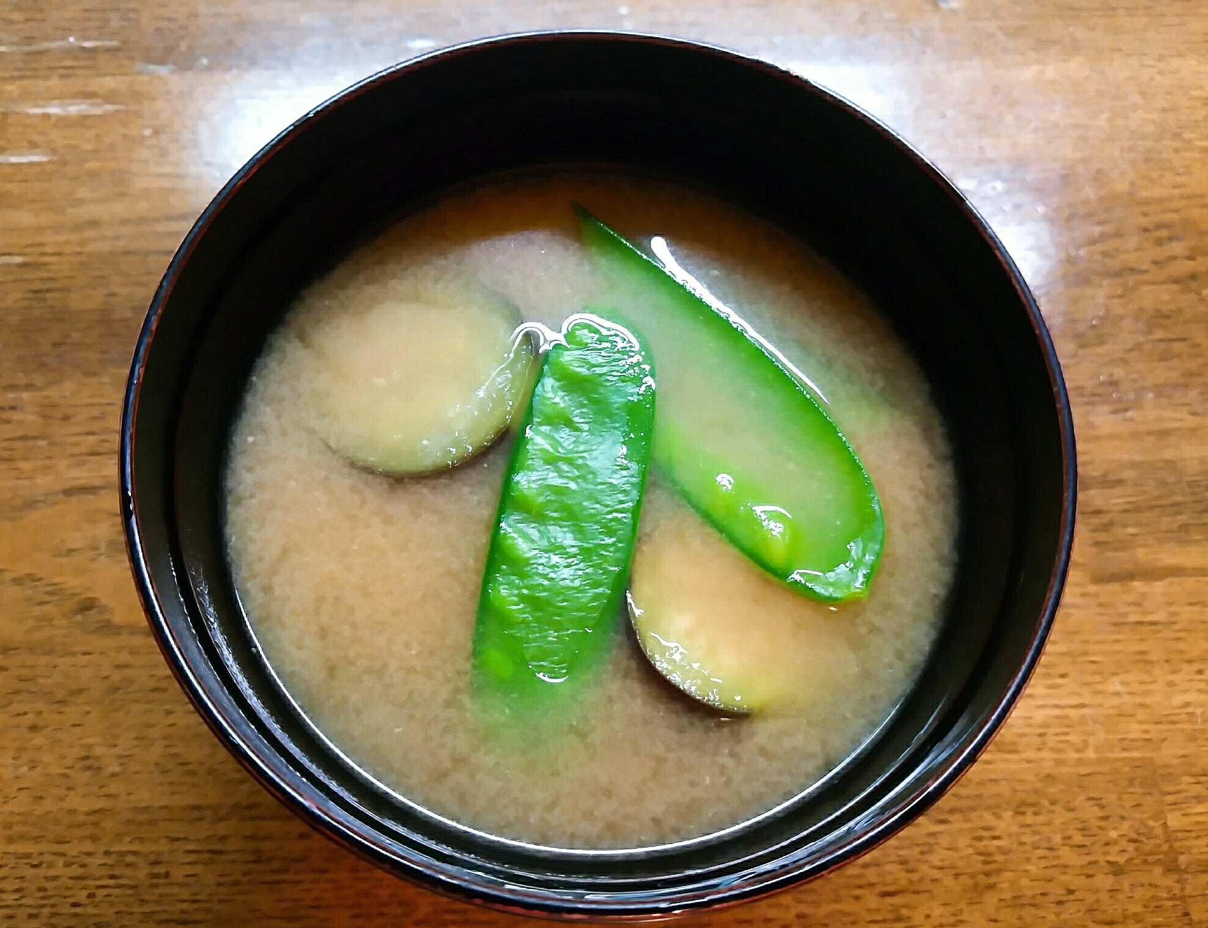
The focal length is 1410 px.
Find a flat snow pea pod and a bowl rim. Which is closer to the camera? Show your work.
Flat snow pea pod: pixel (747, 432), depth ≈ 18.6 cm
Bowl rim: pixel (547, 899), depth ≈ 14.8 cm
Compare the depths: 14.8 < 18.6
Answer: bowl rim
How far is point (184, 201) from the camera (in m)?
0.202
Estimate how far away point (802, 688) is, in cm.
18.0
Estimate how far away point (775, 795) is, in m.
0.177
